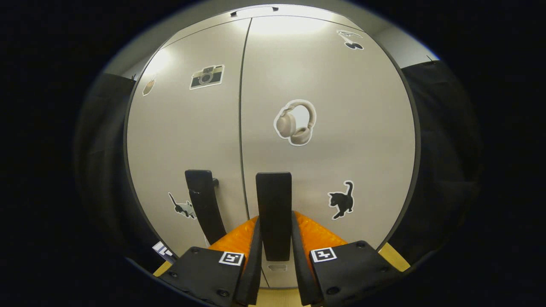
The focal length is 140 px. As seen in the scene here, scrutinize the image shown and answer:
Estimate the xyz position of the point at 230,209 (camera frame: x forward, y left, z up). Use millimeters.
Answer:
(173, 62, -84)

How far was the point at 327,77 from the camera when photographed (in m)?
0.139

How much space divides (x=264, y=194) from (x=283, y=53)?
0.681 ft

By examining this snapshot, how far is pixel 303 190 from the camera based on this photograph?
0.157 meters

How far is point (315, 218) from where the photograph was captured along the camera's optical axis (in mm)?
160

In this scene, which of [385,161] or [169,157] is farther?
[169,157]

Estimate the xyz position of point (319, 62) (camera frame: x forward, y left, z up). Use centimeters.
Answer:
(13.7, -6.3, 14.6)

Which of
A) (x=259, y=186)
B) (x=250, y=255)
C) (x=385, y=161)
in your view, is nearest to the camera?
(x=250, y=255)

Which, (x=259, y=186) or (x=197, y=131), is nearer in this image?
(x=259, y=186)

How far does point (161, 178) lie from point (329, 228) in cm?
30.0

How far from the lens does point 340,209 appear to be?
0.155 m

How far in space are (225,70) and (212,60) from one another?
4.8 centimetres

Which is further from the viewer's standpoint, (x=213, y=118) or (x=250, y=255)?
(x=213, y=118)

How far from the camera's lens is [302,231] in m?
0.097

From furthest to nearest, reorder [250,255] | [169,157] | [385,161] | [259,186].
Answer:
[169,157]
[385,161]
[259,186]
[250,255]

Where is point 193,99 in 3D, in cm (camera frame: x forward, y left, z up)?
(16.5, 12.3, 9.9)

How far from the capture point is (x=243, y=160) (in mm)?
164

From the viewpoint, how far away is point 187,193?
0.181 m

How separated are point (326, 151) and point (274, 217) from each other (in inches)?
3.95

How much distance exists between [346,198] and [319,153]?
0.258ft

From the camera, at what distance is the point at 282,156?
15.8cm

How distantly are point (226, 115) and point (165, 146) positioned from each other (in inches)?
5.23

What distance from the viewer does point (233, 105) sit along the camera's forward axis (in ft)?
0.519
